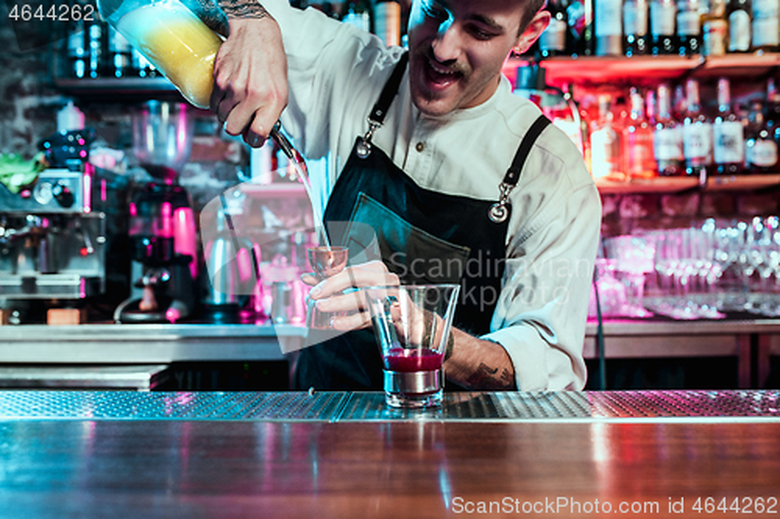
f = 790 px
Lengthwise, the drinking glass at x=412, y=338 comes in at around 0.14 metres.
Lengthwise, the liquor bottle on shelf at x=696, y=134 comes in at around 0.30 metres.
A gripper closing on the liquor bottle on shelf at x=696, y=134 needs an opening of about 0.08 metres.
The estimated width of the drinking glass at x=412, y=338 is 0.08 metres.
